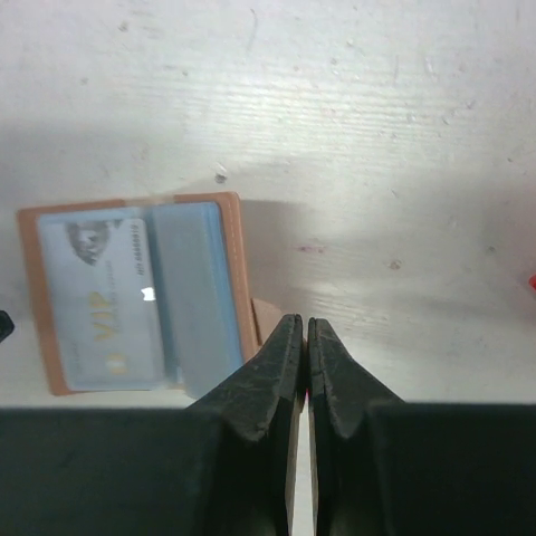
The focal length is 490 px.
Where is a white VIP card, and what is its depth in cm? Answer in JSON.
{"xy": [95, 245], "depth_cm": 23.7}
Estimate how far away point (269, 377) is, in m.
0.09
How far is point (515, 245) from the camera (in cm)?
21.7
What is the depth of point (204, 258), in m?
0.20
